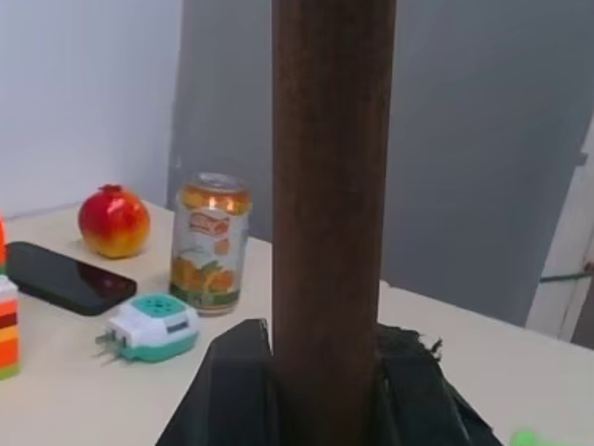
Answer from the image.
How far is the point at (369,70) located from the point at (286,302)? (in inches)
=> 1 in
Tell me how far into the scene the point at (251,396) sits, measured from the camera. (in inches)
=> 3 in
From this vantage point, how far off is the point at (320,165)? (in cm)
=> 7 cm
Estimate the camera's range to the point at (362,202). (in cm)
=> 7 cm
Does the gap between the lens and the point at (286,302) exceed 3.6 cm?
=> Yep
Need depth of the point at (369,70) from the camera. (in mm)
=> 68 mm
